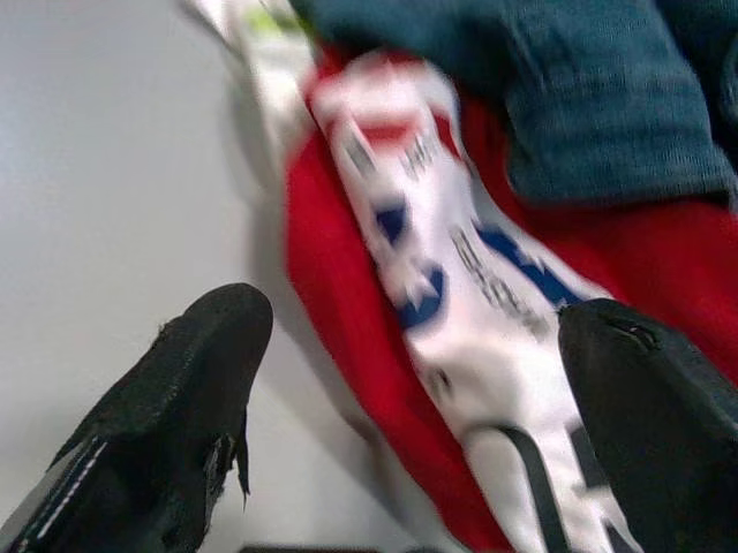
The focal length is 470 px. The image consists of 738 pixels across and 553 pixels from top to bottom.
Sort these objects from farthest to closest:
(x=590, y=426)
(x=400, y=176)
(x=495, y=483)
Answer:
(x=400, y=176), (x=495, y=483), (x=590, y=426)

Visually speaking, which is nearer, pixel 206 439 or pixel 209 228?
pixel 206 439

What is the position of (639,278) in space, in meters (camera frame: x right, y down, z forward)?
(0.083, 0.000, 0.148)

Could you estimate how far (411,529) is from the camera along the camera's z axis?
0.129 meters

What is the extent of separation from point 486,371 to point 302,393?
0.058m

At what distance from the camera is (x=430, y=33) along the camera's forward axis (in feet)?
0.587

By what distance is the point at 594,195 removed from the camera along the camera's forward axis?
0.139 m

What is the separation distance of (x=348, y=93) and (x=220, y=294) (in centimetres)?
11.5

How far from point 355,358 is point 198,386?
76 mm

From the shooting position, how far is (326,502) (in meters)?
0.131

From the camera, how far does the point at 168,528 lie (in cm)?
6.6

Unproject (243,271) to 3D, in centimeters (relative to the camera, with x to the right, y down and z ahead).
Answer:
(-4.9, -0.3, 18.3)

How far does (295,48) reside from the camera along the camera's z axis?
0.251 meters

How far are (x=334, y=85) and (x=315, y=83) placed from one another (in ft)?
0.084

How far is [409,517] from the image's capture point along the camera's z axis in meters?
0.131

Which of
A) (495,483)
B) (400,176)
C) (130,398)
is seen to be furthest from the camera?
(400,176)

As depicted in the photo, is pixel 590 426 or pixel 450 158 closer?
pixel 590 426

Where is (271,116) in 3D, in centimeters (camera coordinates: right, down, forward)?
(-4.6, -7.5, 21.8)

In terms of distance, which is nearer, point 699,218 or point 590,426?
point 590,426

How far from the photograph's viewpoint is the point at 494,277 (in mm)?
154

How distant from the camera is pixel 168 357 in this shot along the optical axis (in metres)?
0.070

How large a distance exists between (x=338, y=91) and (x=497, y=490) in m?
0.149

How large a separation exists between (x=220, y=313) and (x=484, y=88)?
0.132m
